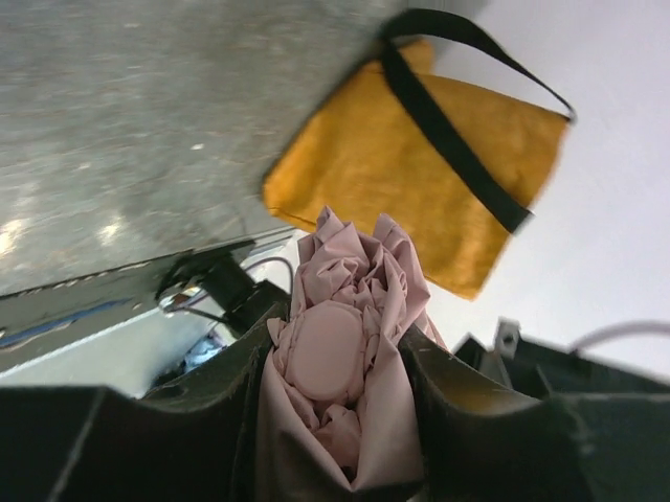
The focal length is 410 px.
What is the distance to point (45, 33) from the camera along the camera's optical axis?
17.7cm

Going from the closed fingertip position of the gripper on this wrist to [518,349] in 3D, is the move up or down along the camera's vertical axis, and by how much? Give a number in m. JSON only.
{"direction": "down", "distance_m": 0.033}

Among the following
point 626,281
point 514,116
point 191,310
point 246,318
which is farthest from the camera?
point 626,281

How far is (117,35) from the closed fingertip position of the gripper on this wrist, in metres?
0.18

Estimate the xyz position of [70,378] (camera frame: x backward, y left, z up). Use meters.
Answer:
(-0.525, 0.350, -0.163)

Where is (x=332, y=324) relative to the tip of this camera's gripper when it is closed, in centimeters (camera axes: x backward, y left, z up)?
(4.9, 0.0, 0.2)

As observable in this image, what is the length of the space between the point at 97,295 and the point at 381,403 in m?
0.41

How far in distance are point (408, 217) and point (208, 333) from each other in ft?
2.17

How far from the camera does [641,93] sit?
26.47 inches

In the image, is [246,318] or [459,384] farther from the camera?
[246,318]

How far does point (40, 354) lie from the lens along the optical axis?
0.40 meters

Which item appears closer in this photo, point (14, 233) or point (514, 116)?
point (14, 233)

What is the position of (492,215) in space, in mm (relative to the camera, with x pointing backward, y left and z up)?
(-446, -165, 39)

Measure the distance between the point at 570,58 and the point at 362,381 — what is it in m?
0.80

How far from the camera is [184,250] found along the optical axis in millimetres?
491

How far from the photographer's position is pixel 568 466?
0.03 meters

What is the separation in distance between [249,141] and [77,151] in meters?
0.18

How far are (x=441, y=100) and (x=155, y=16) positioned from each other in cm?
30.2

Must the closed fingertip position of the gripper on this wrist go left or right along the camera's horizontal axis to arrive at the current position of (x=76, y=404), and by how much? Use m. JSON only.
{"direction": "left", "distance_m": 0.019}

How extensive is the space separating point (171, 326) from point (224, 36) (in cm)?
56.4

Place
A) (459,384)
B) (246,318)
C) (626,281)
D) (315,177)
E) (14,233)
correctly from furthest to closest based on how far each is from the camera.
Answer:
(626,281), (246,318), (315,177), (14,233), (459,384)

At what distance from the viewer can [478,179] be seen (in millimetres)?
426

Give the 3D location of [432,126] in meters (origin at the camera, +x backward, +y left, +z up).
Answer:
(-0.427, -0.096, 0.132)

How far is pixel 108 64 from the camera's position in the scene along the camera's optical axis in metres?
0.21

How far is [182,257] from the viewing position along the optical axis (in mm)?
501

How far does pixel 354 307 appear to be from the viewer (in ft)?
0.34

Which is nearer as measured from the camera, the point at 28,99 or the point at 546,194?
the point at 28,99
